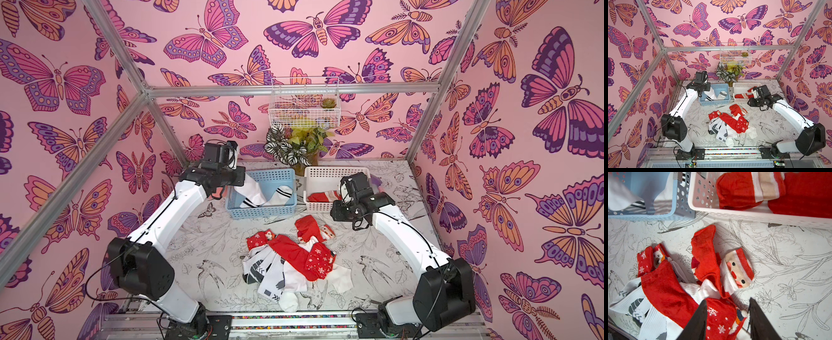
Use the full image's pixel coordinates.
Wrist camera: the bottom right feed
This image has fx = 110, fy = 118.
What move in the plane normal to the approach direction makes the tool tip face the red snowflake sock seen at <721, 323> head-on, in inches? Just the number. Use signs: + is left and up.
0.6, -6.1
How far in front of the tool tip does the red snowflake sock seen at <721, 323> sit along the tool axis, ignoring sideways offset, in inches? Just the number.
2.9
